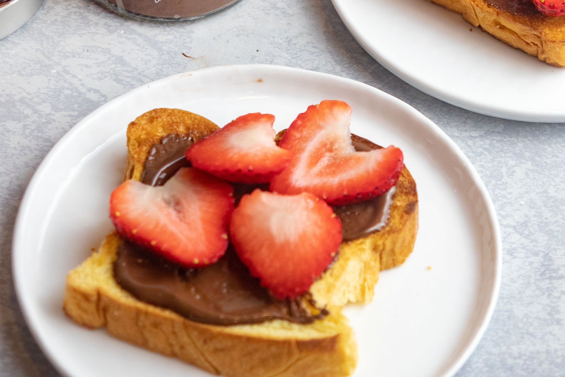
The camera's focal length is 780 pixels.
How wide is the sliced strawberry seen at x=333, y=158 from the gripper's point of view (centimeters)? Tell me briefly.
Probably around 3.9 cm.
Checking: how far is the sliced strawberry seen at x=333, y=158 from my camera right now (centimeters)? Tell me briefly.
About 25.2 cm from the camera.
